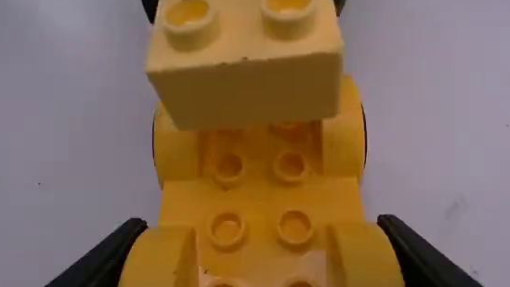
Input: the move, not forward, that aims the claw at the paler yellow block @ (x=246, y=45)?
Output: left by 0 cm, up by 5 cm
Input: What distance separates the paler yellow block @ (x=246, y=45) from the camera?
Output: 6 cm
